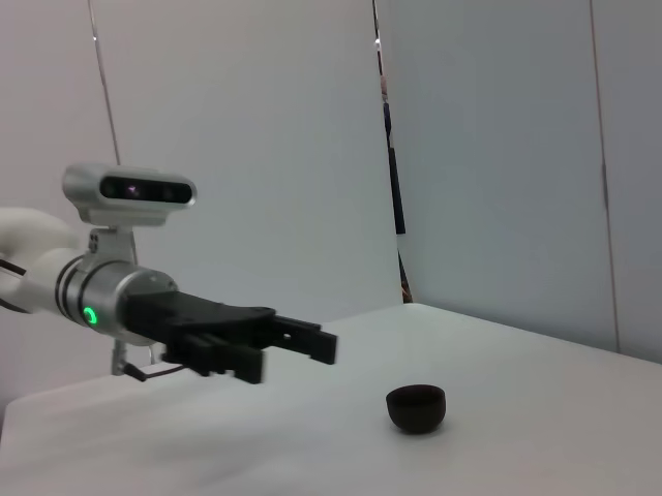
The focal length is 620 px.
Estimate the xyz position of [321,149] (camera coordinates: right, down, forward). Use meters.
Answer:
(-0.025, -0.150, 0.930)

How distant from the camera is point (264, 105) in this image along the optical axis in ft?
2.906

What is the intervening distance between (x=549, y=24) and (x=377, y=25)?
337mm

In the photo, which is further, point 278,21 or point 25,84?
point 278,21

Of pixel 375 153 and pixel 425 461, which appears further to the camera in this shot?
pixel 375 153

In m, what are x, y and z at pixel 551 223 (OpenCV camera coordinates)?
(0.251, -0.031, 0.740)

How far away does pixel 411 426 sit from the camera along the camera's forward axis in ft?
1.710

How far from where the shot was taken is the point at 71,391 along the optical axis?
77.0 cm

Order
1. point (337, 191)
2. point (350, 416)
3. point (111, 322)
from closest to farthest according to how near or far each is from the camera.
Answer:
1. point (111, 322)
2. point (350, 416)
3. point (337, 191)

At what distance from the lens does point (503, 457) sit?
47.8 cm

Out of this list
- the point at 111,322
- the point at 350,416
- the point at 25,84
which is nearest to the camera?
the point at 111,322

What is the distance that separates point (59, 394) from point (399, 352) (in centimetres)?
41.4

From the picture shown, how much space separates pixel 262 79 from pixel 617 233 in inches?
19.91

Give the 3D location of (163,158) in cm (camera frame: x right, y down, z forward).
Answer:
(-23.0, -12.1, 83.2)

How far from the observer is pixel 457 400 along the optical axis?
1.948 ft

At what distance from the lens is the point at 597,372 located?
0.624 metres

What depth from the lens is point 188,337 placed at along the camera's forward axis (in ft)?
1.323

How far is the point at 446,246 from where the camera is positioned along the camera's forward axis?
36.79 inches

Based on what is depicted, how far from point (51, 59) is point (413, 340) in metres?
0.565

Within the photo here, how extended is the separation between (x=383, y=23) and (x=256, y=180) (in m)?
0.314

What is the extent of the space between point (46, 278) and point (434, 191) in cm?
58.5

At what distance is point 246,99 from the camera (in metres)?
0.873
